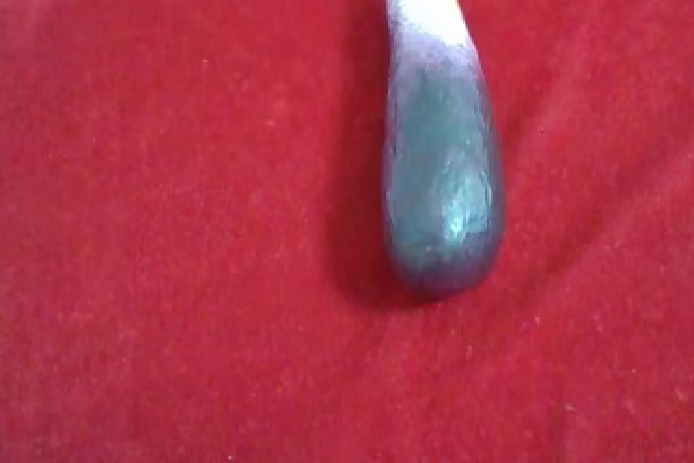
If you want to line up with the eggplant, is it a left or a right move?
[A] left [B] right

[B]

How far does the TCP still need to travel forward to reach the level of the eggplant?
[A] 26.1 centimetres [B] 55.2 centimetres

[A]

